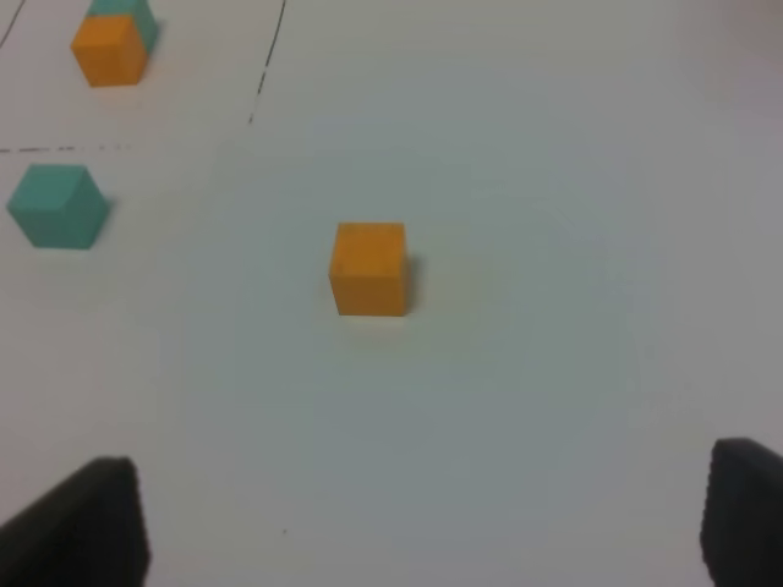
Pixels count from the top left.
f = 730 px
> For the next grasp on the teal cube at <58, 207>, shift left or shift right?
left
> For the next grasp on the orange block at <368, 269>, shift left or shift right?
left
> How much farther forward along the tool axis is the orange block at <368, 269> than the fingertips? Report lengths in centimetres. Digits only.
28.6
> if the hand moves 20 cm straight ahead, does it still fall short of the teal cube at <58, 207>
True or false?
True.
